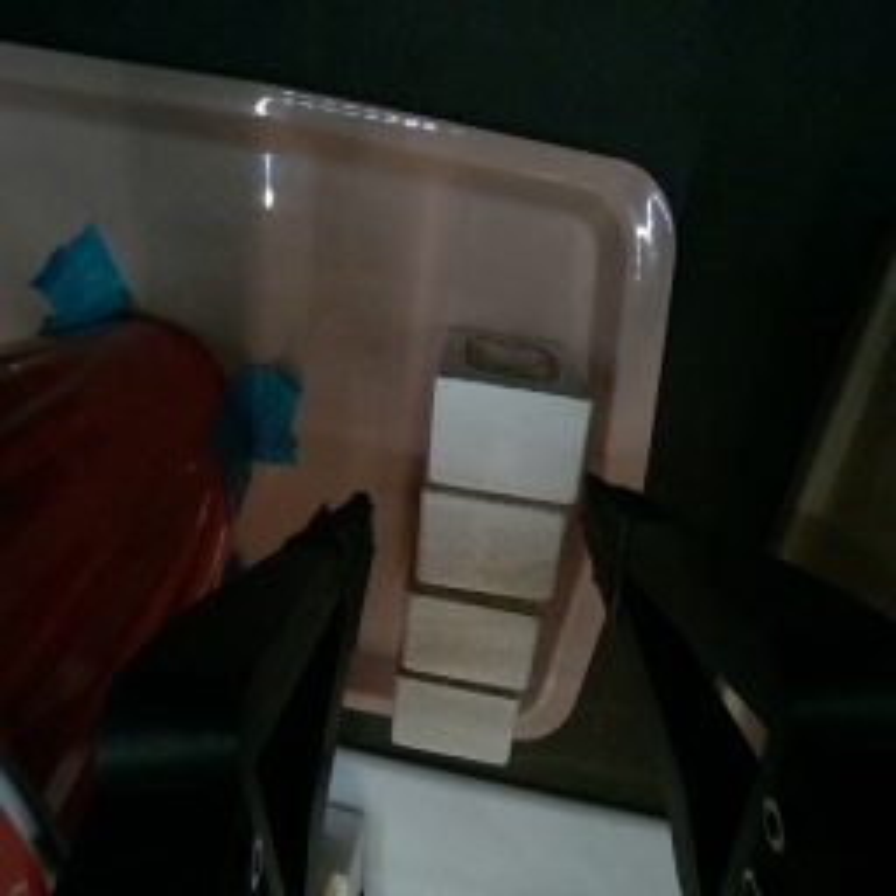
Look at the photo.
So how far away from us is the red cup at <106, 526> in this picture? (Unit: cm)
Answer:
about 10.8cm
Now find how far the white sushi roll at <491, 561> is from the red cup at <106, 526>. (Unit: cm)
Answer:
about 8.7cm
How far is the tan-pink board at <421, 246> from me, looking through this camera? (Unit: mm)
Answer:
about 153mm
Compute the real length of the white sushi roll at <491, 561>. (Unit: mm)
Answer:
about 35mm
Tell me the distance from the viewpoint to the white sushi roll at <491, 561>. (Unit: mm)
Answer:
about 142mm
